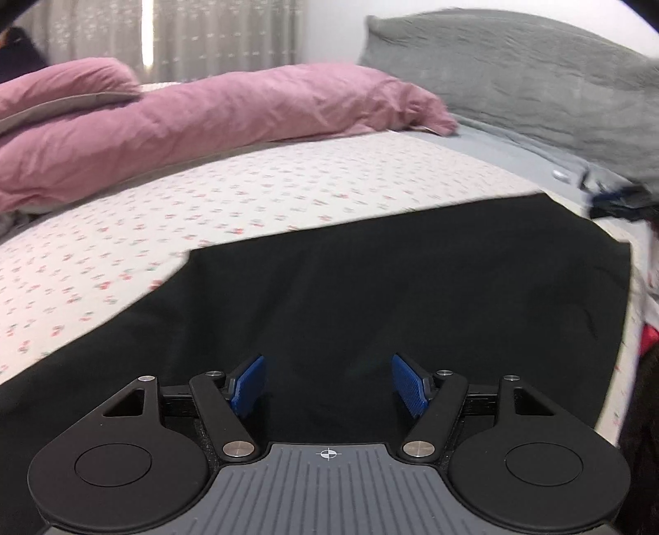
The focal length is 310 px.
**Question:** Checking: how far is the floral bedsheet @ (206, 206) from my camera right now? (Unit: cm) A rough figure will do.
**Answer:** 37cm

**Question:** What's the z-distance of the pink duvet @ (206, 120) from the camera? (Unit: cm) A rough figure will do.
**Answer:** 51cm

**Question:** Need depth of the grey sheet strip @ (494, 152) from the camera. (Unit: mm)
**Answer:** 783mm

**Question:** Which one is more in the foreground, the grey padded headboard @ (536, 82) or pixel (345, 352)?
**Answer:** Pixel (345, 352)

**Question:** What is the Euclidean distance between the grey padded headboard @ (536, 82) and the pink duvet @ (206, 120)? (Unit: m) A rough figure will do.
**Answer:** 1.19m

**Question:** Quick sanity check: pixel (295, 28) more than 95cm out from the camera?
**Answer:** Yes

